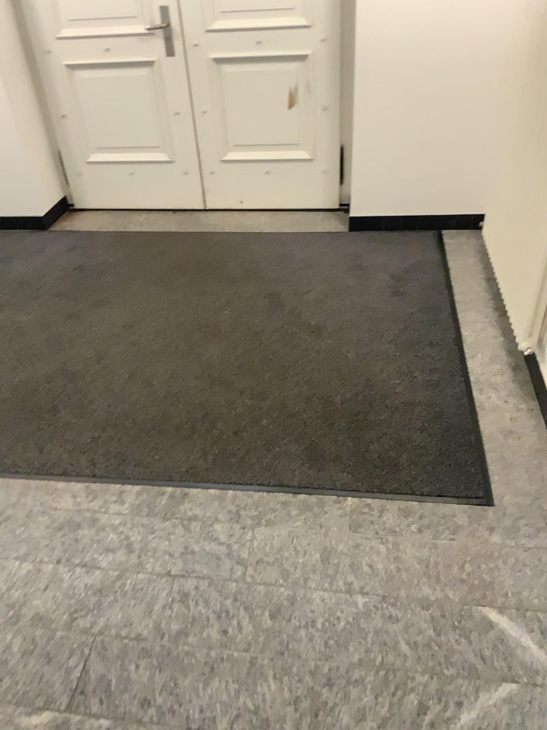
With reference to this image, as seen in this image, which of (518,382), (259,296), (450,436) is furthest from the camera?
(259,296)

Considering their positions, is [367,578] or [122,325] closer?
[367,578]

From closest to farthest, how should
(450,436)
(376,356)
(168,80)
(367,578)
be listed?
(367,578), (450,436), (376,356), (168,80)

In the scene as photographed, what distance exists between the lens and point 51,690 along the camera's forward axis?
153 centimetres

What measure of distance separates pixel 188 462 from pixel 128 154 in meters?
2.35

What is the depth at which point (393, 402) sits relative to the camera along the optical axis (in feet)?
7.68

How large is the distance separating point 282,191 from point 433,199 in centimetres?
93

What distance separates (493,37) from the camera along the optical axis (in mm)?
2666

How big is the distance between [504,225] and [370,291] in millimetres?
702

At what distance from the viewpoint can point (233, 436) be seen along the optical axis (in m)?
2.25

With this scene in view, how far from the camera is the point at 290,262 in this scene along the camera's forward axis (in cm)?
330

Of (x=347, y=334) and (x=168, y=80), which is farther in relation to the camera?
(x=168, y=80)

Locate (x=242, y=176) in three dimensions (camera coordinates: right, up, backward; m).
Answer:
(-0.19, 1.12, -3.75)

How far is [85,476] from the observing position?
2.12 m

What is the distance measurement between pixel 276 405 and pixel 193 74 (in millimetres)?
2121

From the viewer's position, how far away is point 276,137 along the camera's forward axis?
357 centimetres

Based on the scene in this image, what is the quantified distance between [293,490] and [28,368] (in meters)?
1.37

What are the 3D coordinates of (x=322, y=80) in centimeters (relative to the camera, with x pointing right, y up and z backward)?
(27, 153, -334)

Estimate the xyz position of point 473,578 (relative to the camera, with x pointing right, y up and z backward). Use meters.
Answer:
(0.57, -0.63, -1.72)

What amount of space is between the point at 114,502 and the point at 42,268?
6.15ft

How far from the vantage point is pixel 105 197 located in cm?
393

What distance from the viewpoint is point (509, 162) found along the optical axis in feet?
8.20

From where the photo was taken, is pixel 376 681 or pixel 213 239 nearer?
pixel 376 681
